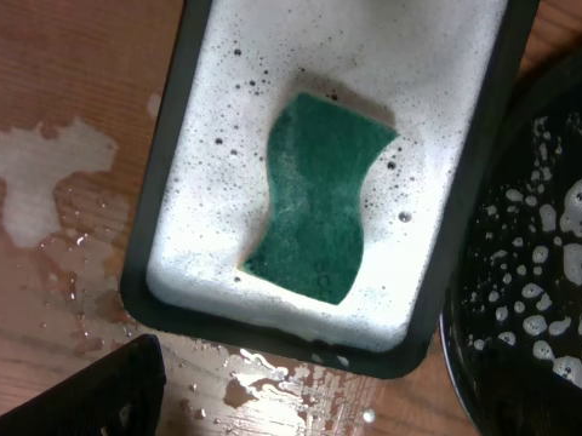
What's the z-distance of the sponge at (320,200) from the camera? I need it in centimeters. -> It's about 23.8 centimeters away.
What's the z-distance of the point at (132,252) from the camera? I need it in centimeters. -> It's about 24.6 centimeters away.
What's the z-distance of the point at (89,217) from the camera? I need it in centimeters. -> It's about 26.3 centimeters away.
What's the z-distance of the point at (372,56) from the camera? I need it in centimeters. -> It's about 24.5 centimeters away.
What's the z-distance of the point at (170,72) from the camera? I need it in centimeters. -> It's about 23.6 centimeters away.
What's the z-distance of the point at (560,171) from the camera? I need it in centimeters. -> It's about 25.8 centimeters away.
